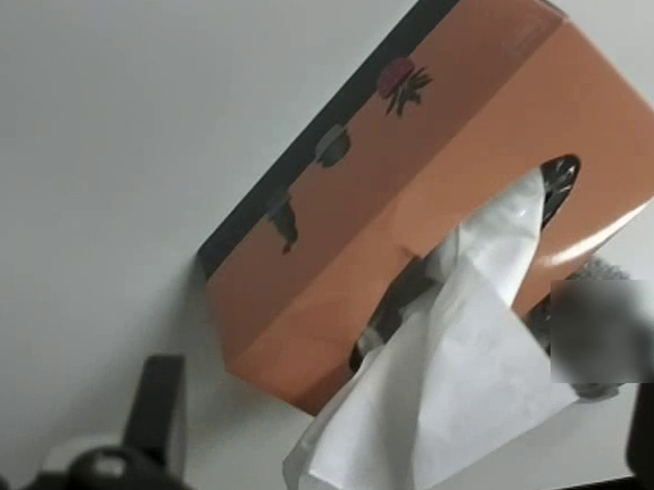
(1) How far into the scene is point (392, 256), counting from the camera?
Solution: The distance from the camera to point (392, 256) comes out to 419 mm.
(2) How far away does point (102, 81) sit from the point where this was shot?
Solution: Point (102, 81) lies at roughly 461 mm from the camera.
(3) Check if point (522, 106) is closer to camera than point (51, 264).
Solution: Yes.
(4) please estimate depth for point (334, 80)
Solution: From the look of it, point (334, 80) is 500 mm from the camera.
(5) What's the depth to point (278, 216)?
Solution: The distance from the camera to point (278, 216) comes out to 476 mm.
